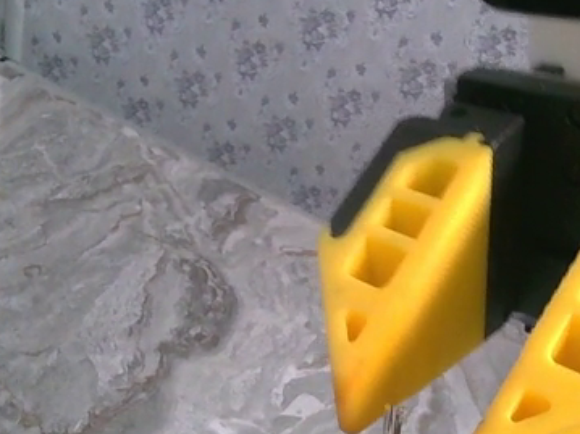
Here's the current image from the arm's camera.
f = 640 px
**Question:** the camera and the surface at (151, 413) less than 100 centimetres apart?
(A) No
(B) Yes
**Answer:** (B) Yes

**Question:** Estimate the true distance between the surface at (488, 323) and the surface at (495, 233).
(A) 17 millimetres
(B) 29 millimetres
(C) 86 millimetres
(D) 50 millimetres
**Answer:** (B) 29 millimetres

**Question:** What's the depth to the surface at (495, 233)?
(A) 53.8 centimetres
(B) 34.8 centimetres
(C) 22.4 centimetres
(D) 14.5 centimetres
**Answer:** (D) 14.5 centimetres

